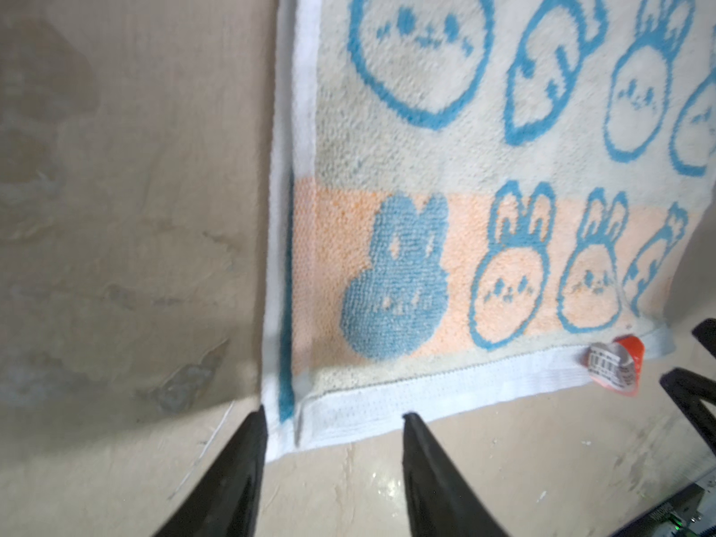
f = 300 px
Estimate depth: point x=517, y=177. around 11.9 centimetres
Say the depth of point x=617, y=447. around 27.3 centimetres
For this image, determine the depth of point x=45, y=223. around 6.7 centimetres
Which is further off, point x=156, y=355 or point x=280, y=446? point x=280, y=446
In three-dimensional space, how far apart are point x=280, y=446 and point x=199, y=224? around 8.3 centimetres
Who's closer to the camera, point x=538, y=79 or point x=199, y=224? point x=199, y=224
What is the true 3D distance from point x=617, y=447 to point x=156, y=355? around 35.1 centimetres
